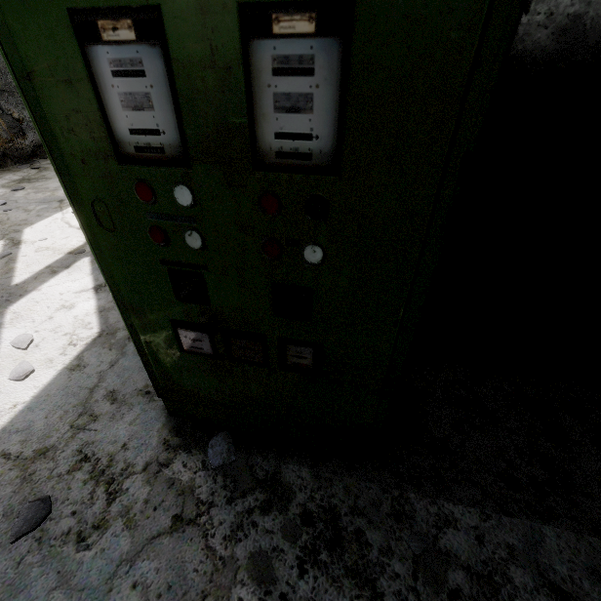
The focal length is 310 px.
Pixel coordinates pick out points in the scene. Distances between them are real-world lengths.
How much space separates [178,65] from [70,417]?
2.18m

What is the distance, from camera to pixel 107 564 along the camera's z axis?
4.73 ft

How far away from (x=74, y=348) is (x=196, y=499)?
1.65 metres

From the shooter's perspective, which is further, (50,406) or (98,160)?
(50,406)

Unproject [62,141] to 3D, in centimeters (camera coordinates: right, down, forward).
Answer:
(-77, -51, 99)

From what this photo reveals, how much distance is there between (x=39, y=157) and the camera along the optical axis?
698 cm

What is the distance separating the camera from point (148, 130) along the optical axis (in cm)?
91

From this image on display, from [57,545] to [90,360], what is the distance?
124cm

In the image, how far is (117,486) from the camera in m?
1.70

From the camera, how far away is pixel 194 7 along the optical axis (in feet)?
2.35

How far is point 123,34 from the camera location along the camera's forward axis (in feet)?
2.55

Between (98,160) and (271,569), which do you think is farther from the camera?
(271,569)

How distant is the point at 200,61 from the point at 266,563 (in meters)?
1.94

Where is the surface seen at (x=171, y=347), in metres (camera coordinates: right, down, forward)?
(-0.64, 0.23, 1.54)

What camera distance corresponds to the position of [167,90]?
2.74ft

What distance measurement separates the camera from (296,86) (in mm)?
768

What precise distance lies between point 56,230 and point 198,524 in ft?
14.1

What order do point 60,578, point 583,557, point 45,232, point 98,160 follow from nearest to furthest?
point 98,160 < point 60,578 < point 583,557 < point 45,232

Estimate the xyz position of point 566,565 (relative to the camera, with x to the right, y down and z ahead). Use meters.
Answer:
(1.23, 1.23, 1.47)

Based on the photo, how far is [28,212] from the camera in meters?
4.63

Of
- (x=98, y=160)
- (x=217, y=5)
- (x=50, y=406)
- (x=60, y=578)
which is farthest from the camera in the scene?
(x=50, y=406)

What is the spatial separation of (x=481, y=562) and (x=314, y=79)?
2.06 m

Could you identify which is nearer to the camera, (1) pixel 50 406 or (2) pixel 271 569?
(2) pixel 271 569
